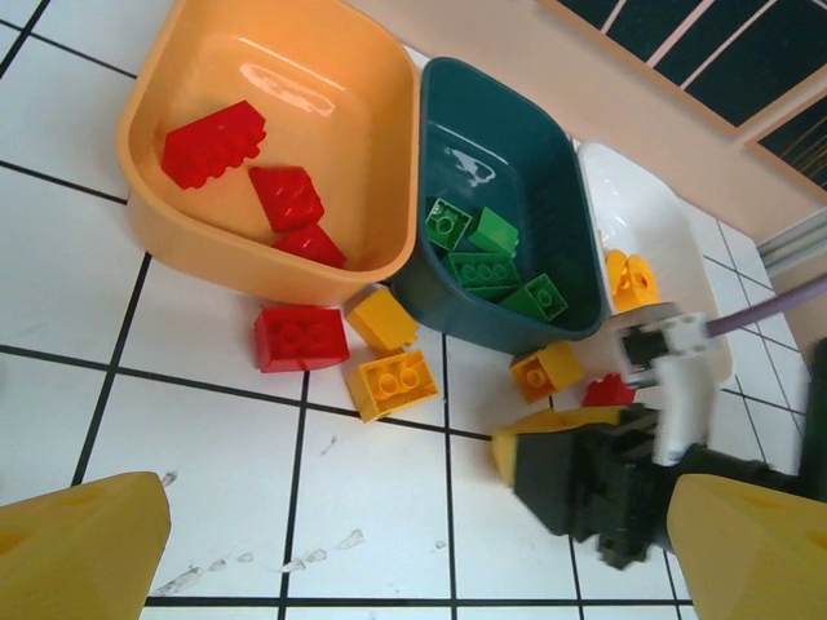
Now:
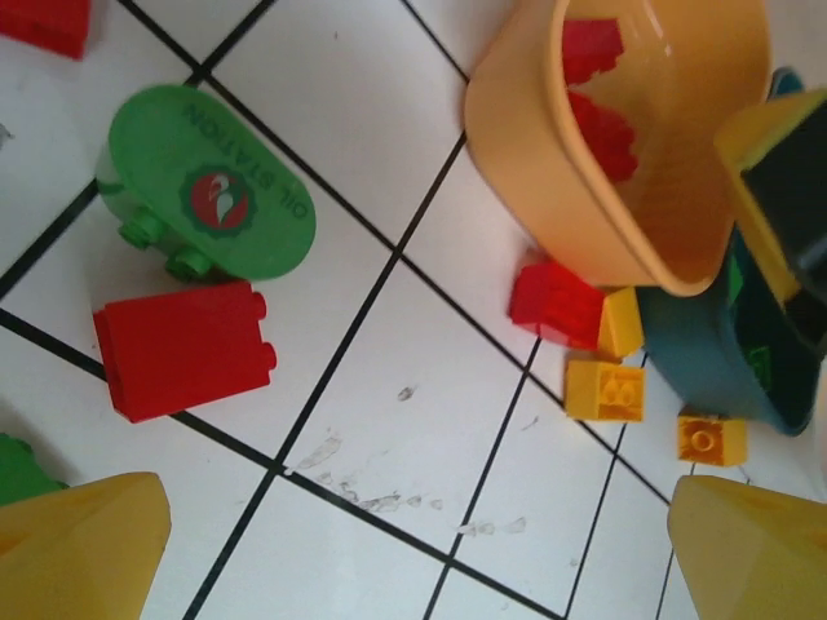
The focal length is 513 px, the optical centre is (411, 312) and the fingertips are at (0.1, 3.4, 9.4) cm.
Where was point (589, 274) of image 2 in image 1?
[321, 298]
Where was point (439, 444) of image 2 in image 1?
[227, 506]
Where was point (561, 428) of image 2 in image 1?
[367, 434]
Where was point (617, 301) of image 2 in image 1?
[368, 306]
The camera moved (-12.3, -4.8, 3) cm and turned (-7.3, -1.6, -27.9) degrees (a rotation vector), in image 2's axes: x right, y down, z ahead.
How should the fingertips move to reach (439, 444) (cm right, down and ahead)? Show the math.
Same point in image 1: (227, 506)
Lens distortion: small
With the camera's turn undone = (227, 506) rotated by (7.3, 1.6, 27.9) degrees = (196, 336)
Disparity in x = 196 - 439 = -243 px
Pixels from centre = 196 - 411 = -215 px
Depth = (focal length × move right - pixels from centre × move ahead) / disparity = (513 × (-12.3) - (-215) × 3) / (-243) = (-6309.9 - (-645)) / (-243) = -5664.9 / (-243) = 23.3 cm
Right of the camera = (x - centre x) × depth / focal length = (439 - 411) × 23.3 / 513 = 1.3 cm
Down from the camera = (y - centre y) × depth / focal length = (444 - 312) × 23.3 / 513 = 6.0 cm
Offset = (right, down, depth) - fingertips = (1.3, 6.0, 23.3) - (0.1, 3.4, 9.4) = (1.2, 2.6, 13.9) cm
Between the fingers? no
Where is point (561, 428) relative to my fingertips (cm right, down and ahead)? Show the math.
Same point in image 1: (367, 434)
Lens distortion: small
With the camera's turn undone = (367, 434) rotated by (7.3, 1.6, 27.9) degrees = (346, 338)
Disparity in x = 346 - 561 = -215 px
Pixels from centre = 346 - 411 = -65 px
Depth = (focal length × move right - pixels from centre × move ahead) / disparity = (513 × (-12.3) - (-65) × 3) / (-215) = (-6309.9 - (-195)) / (-215) = -6114.9 / (-215) = 28.4 cm
Right of the camera = (x - centre x) × depth / focal length = (561 - 411) × 28.4 / 513 = 8.3 cm
Down from the camera = (y - centre y) × depth / focal length = (428 - 312) × 28.4 / 513 = 6.4 cm
Offset = (right, down, depth) - fingertips = (8.3, 6.4, 28.4) - (0.1, 3.4, 9.4) = (8.2, 3.0, 19.0) cm
Between the fingers? no
